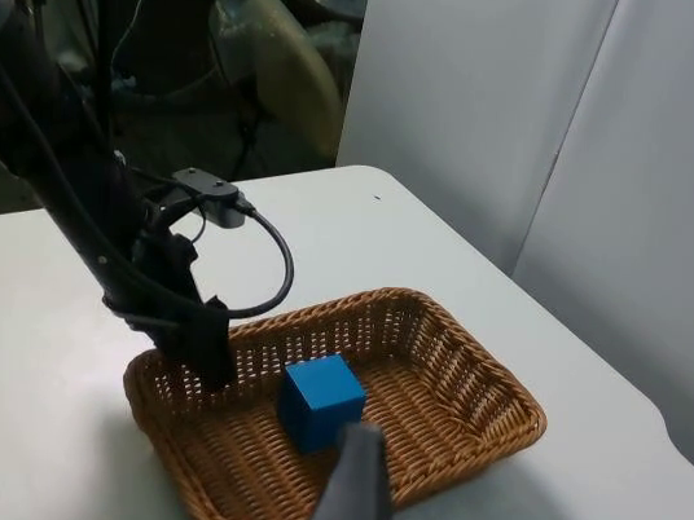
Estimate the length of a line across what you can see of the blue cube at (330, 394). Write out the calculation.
Physical span ≈ 7.3 cm
Edge pixels: (280, 420), (359, 380)
Span in pixels = √((359 − 280)² + (420 − 380)²) = 89 px
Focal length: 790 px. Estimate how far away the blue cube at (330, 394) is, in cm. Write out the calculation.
Depth = focal length × physical span ÷ span in pixels = 790 × 7.3 ÷ 89 = 64.8 cm
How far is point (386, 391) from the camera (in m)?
0.70
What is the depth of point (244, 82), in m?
2.29
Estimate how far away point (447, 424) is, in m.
0.68
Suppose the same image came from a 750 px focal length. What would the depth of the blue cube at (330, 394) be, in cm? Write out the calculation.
Depth = focal length × physical span ÷ span in pixels = 750 × 7.3 ÷ 89 = 61.5 cm
